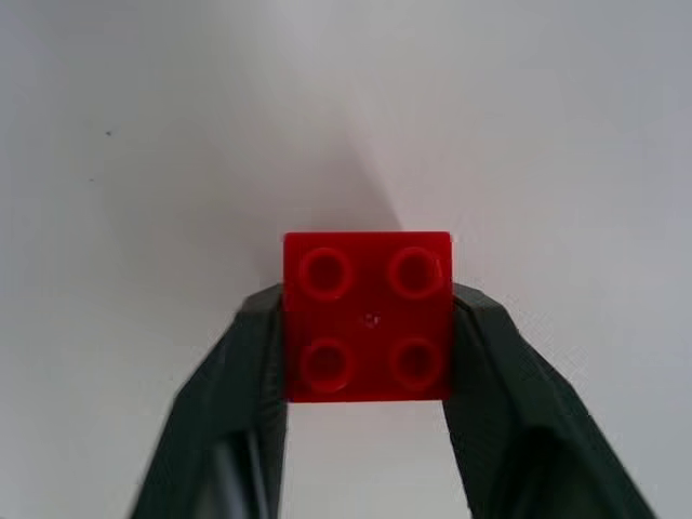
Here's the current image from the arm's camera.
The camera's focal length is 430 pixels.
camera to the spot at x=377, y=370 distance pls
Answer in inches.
about 3.1in
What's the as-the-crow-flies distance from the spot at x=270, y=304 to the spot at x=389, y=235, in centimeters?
about 2.6cm
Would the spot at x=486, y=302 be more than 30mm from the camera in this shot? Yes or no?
yes
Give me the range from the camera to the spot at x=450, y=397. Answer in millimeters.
about 81mm
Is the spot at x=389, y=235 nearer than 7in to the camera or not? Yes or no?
yes
